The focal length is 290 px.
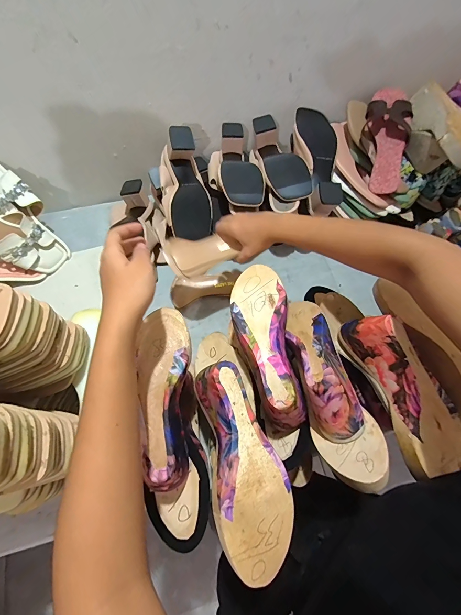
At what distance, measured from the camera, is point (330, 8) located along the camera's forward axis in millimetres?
513

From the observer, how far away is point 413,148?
655mm

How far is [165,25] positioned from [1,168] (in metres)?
0.43

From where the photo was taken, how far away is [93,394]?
0.798 feet

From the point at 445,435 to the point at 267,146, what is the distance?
649 mm

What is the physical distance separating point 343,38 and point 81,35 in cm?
47.8

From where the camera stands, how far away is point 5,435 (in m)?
0.24

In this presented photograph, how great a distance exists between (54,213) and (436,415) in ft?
2.83

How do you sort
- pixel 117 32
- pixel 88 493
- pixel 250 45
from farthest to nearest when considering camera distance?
pixel 250 45 > pixel 117 32 > pixel 88 493

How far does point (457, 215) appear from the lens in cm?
67.6

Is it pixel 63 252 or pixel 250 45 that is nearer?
pixel 250 45

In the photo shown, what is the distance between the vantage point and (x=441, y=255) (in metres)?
0.30

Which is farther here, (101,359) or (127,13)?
(127,13)

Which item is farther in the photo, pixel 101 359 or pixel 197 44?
pixel 197 44

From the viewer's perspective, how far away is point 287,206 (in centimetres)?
58.9

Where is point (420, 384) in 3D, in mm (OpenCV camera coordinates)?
(238, 96, 367)

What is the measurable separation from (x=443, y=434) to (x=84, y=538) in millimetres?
391

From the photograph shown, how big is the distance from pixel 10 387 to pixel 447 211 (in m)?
0.89

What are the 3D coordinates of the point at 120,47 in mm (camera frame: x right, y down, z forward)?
(-189, -445, 500)

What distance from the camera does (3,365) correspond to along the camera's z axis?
11.78 inches

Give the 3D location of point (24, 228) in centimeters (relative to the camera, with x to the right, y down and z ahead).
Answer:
(-42.4, -16.3, 60.3)

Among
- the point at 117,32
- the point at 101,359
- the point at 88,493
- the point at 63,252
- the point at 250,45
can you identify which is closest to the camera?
the point at 88,493

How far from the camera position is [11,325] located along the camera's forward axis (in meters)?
0.28
